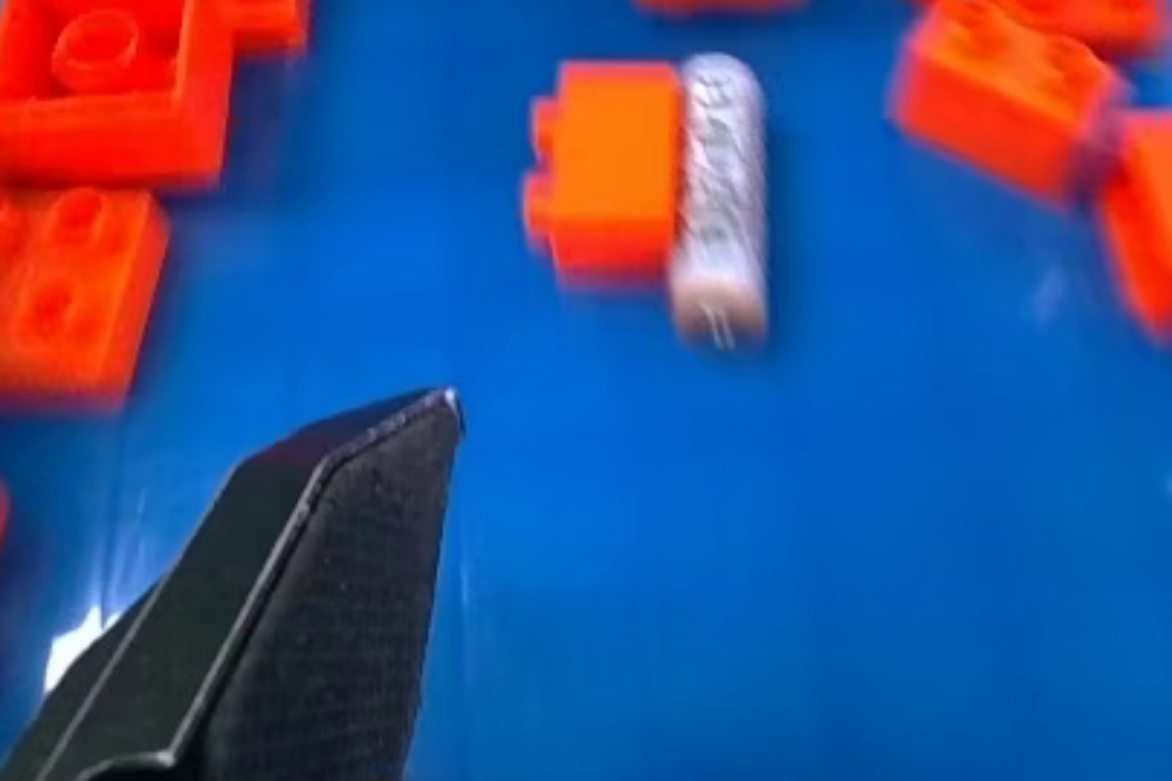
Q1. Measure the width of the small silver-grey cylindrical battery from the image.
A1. around 0.013 m

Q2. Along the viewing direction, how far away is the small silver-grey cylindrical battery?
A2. around 0.172 m

